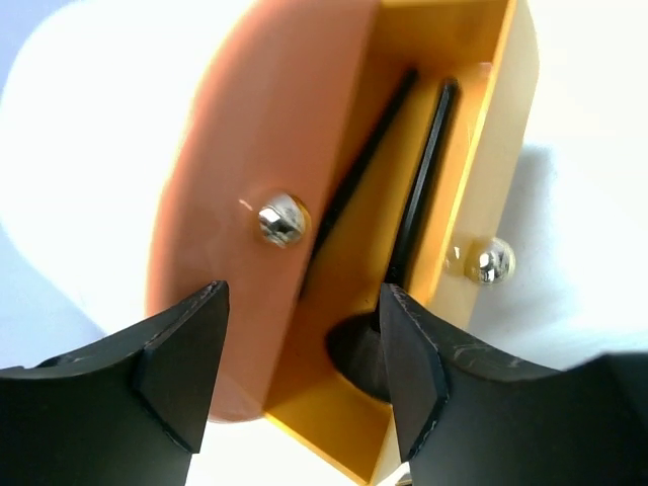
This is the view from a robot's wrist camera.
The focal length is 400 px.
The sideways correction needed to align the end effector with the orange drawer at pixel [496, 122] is 7.9 cm right.
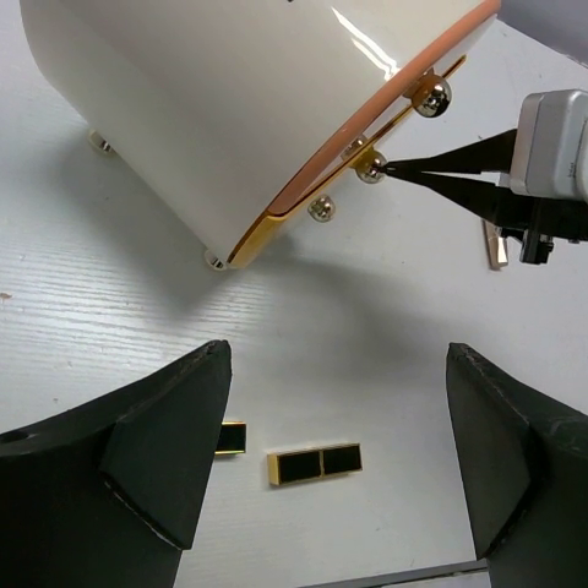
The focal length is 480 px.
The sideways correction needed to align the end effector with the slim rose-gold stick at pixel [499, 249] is 17.1 cm right.
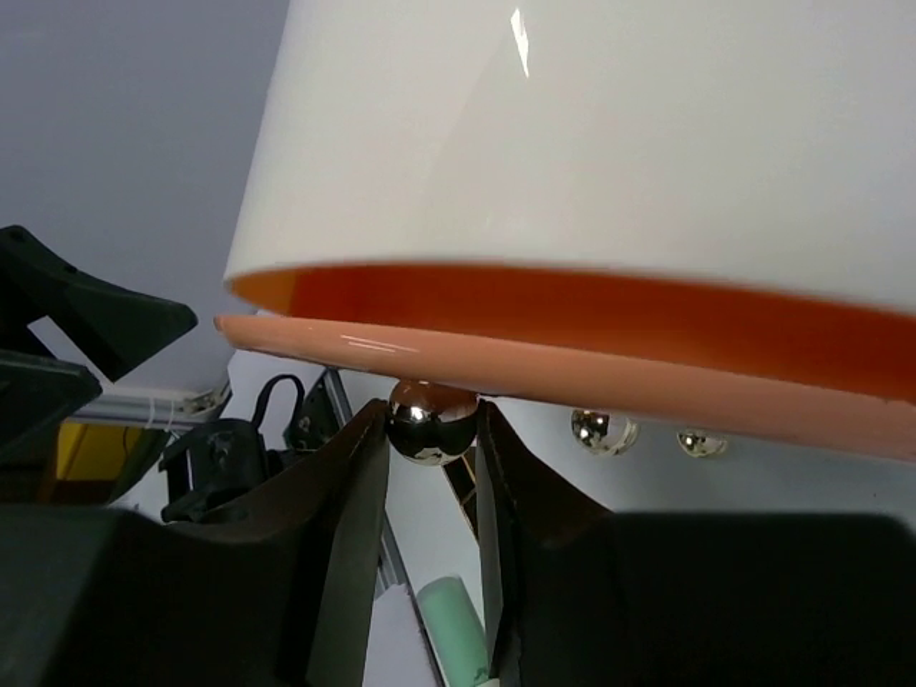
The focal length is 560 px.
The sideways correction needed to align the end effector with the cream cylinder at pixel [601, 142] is 2.4 cm right.
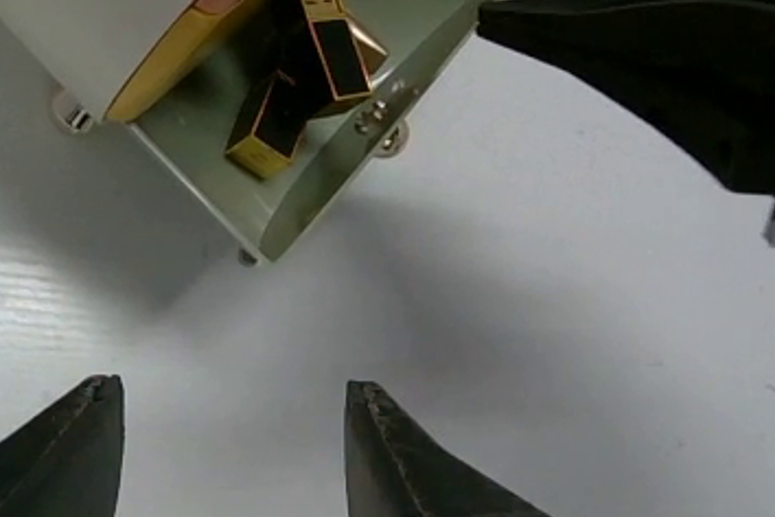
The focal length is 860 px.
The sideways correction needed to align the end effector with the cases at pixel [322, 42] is 2.9 cm right.
